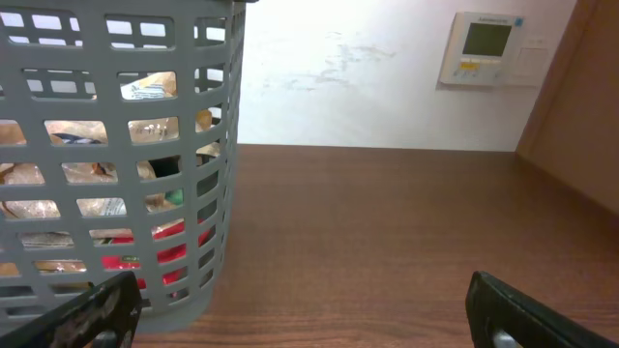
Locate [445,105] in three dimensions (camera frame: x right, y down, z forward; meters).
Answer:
(0.276, -0.134, 0.623)

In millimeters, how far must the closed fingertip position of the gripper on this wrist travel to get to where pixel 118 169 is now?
133

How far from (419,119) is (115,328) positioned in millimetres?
638

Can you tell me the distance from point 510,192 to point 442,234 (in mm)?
210

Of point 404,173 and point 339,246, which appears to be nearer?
point 339,246

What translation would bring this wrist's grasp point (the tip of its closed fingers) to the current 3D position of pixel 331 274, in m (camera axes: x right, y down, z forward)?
(0.026, 0.073, 0.240)

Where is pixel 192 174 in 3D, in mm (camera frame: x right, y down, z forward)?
(-72, 1, 197)

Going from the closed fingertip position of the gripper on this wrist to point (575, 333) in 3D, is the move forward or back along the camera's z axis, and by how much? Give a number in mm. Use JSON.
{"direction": "back", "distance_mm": 36}

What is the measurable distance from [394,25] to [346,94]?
141 millimetres

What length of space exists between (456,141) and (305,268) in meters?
0.49

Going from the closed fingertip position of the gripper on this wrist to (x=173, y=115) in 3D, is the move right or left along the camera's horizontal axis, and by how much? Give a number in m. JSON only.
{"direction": "left", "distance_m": 0.072}

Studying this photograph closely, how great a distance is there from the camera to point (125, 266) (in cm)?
21.4

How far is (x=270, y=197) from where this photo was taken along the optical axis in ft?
1.51

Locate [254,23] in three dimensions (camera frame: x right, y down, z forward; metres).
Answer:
(-0.086, -0.249, 0.521)

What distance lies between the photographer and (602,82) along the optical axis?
0.53 meters

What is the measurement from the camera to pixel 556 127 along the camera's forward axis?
60.7cm

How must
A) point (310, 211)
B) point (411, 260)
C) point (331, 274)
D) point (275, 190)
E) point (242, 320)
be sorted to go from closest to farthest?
1. point (242, 320)
2. point (331, 274)
3. point (411, 260)
4. point (310, 211)
5. point (275, 190)

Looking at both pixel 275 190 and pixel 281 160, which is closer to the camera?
pixel 275 190

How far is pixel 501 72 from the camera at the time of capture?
598mm

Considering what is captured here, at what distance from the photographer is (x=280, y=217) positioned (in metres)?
0.42

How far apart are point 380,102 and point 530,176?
1.043 ft

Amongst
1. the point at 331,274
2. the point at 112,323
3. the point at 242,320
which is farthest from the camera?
the point at 331,274

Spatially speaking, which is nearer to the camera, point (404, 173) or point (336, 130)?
point (404, 173)

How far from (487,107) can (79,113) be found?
0.69m

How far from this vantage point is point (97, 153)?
16.2 centimetres

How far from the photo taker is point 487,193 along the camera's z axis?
1.708ft

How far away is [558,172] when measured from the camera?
23.58 inches
